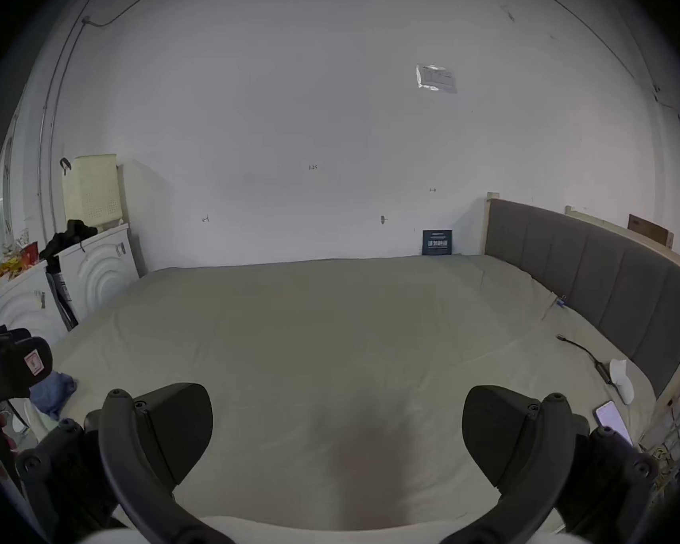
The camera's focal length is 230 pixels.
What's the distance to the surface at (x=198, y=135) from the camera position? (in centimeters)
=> 93.9
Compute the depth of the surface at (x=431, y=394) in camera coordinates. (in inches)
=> 14.2
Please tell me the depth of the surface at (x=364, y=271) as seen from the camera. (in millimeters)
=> 945
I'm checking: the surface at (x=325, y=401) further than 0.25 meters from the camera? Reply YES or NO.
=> YES
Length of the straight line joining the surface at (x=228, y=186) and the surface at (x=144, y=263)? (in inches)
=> 35.7
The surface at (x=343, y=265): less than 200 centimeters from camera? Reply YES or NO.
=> YES
